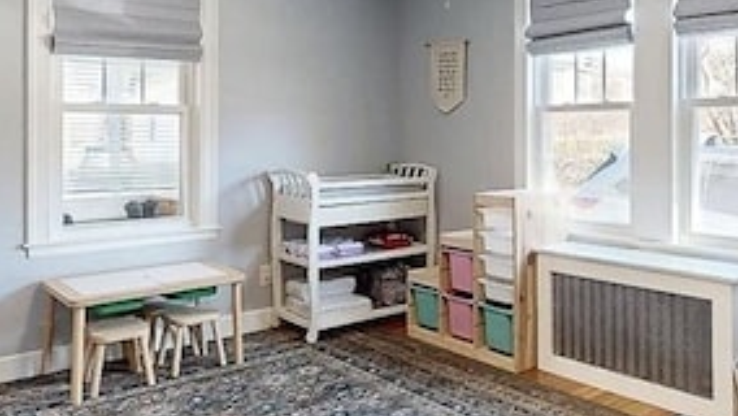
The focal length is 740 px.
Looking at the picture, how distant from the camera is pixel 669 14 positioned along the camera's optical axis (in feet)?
10.8

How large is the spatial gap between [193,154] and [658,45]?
2.65m

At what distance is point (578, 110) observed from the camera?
388 cm

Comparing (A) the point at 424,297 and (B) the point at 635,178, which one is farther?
(A) the point at 424,297

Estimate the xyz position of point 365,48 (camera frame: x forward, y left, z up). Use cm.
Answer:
(499, 1, 108)

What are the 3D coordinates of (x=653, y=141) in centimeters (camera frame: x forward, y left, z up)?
(342, -138, 32)

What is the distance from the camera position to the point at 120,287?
3.84 metres

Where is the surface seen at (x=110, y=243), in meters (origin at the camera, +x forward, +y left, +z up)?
(4.25, 1.32, -0.16)

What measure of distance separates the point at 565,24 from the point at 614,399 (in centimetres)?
189

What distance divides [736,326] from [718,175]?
74 centimetres

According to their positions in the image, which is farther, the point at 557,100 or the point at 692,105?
the point at 557,100

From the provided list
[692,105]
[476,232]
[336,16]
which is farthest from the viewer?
[336,16]

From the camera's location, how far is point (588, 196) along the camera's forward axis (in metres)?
3.89

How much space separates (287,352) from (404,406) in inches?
42.1

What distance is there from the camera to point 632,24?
3452mm

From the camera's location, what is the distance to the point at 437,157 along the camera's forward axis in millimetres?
4807

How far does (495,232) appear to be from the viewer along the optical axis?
151 inches

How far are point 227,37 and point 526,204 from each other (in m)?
2.03

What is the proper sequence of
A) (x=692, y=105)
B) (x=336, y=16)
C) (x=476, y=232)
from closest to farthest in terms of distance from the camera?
(x=692, y=105) < (x=476, y=232) < (x=336, y=16)

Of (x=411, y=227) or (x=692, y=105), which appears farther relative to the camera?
(x=411, y=227)

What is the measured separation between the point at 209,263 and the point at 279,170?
0.68 meters

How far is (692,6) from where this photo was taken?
314 cm

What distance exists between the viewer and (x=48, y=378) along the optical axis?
405 centimetres
